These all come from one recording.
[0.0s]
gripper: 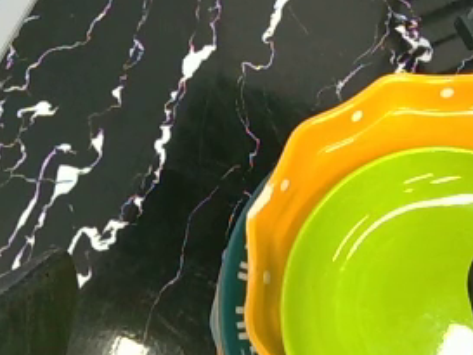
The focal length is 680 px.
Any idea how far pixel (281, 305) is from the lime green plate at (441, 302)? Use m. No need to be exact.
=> 0.07
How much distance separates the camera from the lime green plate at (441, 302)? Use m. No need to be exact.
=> 0.30
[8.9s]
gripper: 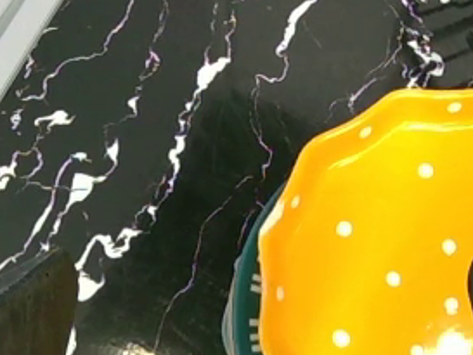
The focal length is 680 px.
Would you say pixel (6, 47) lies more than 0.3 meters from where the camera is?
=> Yep
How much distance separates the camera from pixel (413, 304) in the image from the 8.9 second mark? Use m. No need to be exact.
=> 0.32
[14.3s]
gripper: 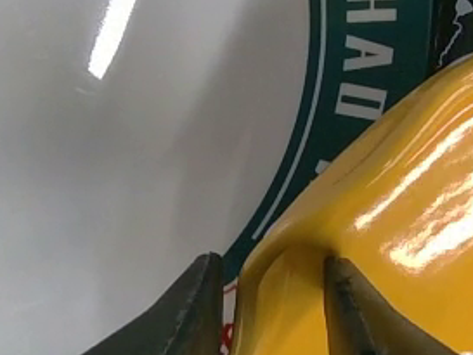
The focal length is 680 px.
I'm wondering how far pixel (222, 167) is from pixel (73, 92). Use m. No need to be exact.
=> 0.05
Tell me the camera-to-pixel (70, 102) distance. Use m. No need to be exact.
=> 0.21
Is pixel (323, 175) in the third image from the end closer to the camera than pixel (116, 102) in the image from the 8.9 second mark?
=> Yep
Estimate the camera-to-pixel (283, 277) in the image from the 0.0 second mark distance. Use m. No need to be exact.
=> 0.31
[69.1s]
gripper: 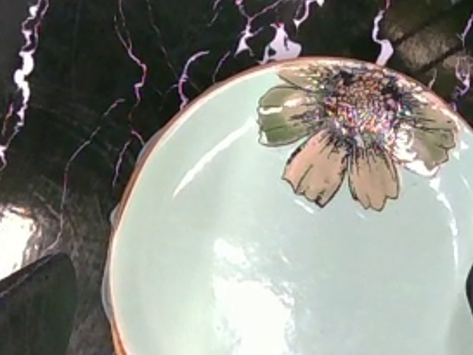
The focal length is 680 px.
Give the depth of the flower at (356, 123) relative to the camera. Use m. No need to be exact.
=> 0.33
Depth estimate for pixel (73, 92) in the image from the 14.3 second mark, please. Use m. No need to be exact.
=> 0.21
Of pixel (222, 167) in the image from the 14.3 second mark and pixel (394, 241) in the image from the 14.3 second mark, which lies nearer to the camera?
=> pixel (394, 241) in the image from the 14.3 second mark
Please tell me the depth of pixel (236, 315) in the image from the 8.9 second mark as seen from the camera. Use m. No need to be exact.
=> 0.32
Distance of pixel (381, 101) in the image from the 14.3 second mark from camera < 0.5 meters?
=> Yep
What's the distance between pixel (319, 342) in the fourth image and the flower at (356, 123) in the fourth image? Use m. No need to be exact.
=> 0.11
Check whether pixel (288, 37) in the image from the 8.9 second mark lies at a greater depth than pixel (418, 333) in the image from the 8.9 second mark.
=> Yep
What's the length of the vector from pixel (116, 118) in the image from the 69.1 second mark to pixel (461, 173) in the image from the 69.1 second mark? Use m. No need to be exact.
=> 0.18
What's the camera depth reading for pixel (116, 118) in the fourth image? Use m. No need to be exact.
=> 0.35
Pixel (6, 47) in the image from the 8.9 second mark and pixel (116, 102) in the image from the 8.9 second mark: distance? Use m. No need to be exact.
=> 0.09
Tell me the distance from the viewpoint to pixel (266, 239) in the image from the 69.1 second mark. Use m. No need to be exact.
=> 0.33
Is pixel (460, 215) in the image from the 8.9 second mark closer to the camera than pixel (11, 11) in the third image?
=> Nope
